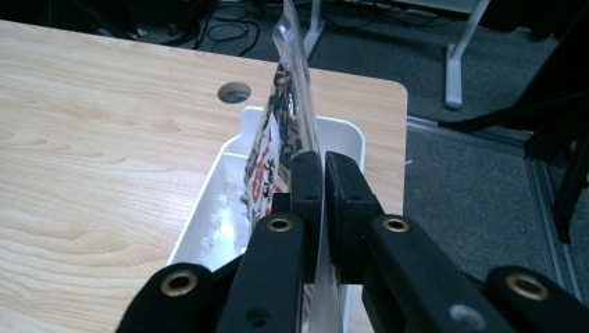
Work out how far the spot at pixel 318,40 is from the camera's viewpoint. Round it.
161 centimetres.
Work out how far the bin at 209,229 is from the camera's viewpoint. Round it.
30 centimetres.
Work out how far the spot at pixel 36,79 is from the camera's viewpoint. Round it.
46 centimetres.
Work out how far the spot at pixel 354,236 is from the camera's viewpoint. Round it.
8 centimetres.
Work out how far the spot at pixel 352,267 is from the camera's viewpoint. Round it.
8 centimetres.
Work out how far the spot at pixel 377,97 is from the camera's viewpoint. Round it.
44 centimetres.
